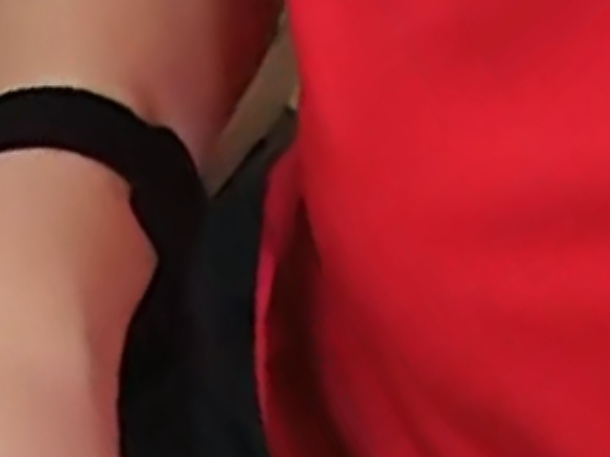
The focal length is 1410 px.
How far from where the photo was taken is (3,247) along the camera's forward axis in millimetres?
315

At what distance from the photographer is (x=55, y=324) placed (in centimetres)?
30.6

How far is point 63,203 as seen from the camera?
0.323 m

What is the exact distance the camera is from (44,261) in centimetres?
31.4

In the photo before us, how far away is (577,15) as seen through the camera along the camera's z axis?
25.9 cm

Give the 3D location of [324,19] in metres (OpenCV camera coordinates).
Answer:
(0.004, -0.047, 0.316)

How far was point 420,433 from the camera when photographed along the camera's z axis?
0.338 m

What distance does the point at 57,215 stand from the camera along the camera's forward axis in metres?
0.321

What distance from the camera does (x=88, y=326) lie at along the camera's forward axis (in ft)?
1.029

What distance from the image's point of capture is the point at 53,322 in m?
0.306

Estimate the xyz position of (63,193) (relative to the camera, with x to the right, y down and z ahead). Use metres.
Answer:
(-0.056, -0.008, 0.325)
